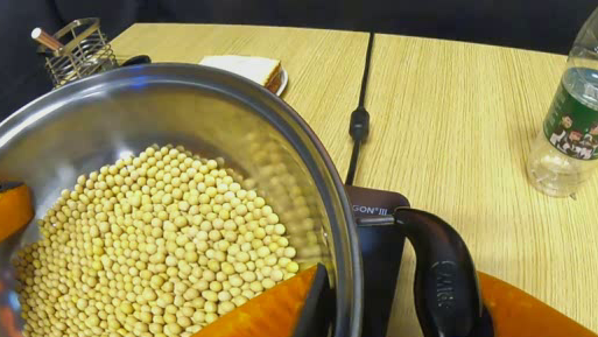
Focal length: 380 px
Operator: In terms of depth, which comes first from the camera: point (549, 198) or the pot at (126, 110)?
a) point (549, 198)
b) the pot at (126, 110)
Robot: b
